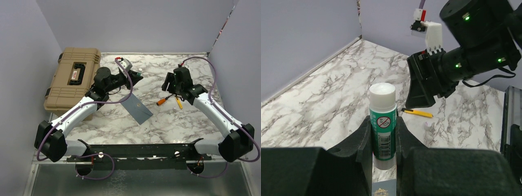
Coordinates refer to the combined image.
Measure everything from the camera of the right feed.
- Does the spot at pixel 328,115 lie beyond 100cm of the camera?
= no
- Does the spot at pixel 439,34 lie beyond 60cm of the camera?
= no
- Does the spot at pixel 396,57 lie beyond 200cm of the camera?
= no
- Does the green glue stick at 384,127 lie beyond 5cm of the camera?
= yes
- Does the spot at pixel 333,87 lie beyond 40cm of the camera?
= yes
- Does the spot at pixel 511,22 lie beyond 9.7cm of the camera?
= yes
- Let me know the depth of the spot at pixel 486,102. I need it in cm. Number only.
= 60.2
- depth from camera for the spot at pixel 485,78
I need it in cm. Number only.
= 68.3
